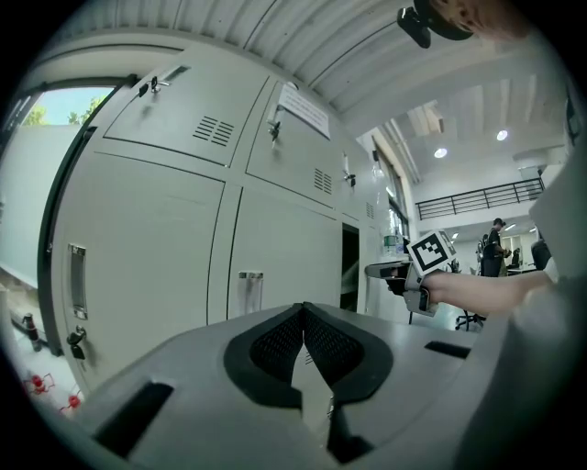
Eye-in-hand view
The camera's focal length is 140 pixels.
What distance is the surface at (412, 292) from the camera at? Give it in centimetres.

Roughly 21.7 cm.

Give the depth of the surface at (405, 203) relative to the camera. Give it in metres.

Roughly 4.349 m.

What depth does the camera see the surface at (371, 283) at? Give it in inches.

Approximately 18.7 in.

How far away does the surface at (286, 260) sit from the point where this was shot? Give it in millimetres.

Maybe 271 mm.

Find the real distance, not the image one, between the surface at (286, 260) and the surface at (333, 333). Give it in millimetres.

Estimated: 205 mm.

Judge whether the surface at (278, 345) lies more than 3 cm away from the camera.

yes

